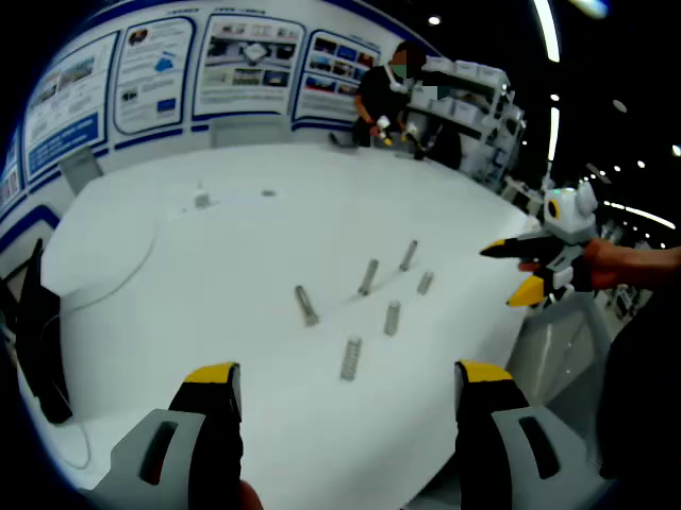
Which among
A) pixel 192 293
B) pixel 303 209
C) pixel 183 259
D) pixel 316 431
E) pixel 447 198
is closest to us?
pixel 316 431

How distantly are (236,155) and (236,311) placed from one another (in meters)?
0.736

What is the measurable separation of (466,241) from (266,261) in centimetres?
50.6

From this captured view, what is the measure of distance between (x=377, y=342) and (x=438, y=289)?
171 mm

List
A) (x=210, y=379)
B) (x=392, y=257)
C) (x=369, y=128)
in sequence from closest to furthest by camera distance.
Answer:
(x=210, y=379)
(x=392, y=257)
(x=369, y=128)

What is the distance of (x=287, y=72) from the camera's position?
5.118 feet

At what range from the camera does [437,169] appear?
1357 mm

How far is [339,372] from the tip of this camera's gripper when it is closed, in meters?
0.127

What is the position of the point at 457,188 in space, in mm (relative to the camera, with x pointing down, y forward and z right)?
(-377, 1043, 595)

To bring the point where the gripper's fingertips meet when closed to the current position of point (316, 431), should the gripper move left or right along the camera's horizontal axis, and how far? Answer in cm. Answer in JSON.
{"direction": "left", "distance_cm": 2.9}

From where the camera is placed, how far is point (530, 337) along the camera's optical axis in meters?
0.305

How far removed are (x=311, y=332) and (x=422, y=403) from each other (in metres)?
0.158

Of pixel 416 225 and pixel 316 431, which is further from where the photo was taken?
pixel 416 225

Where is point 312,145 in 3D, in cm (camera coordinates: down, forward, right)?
(-61.2, 108.4, -16.8)

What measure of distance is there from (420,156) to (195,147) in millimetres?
1921

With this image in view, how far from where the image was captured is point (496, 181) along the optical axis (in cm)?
277.0

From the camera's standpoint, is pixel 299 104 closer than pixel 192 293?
No

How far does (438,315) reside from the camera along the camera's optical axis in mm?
321

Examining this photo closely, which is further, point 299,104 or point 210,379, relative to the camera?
point 299,104

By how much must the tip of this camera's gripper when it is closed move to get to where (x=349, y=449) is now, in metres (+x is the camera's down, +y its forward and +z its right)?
(0.121, 0.042, 0.002)

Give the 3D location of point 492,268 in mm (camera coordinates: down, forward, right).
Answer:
(20, 473, 366)

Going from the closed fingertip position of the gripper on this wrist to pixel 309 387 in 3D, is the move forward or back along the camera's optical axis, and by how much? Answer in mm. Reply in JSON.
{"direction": "forward", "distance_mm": 89}

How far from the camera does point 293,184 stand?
592 millimetres

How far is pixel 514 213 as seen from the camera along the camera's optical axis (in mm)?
1115

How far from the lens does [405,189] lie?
76.8 centimetres

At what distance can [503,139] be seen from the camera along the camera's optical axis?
7.400ft

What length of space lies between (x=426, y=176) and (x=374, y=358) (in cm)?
104.5
